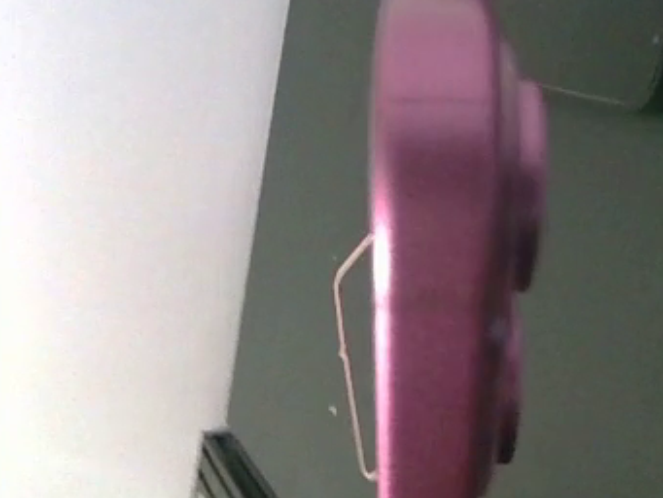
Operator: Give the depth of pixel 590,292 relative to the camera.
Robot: 0.330 metres
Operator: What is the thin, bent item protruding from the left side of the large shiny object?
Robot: A wire-like loop
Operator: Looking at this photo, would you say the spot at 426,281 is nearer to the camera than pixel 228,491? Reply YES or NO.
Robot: YES
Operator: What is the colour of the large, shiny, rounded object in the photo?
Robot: The large shiny object is pink.
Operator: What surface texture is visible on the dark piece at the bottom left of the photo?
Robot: It has parallel ridges running along its length.
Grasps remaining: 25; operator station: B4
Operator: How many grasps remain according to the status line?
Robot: 25 grasps
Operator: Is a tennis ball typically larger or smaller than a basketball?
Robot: A tennis ball is typically smaller than a basketball.
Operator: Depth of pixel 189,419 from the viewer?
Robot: 0.853 metres
